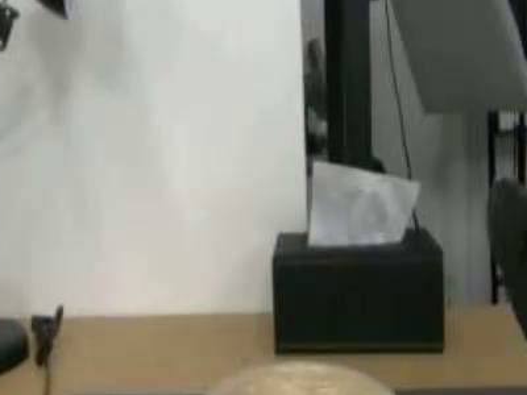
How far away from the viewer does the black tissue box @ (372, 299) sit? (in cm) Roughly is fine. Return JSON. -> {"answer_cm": 76}
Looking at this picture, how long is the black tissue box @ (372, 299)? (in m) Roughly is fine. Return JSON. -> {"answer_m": 0.20}
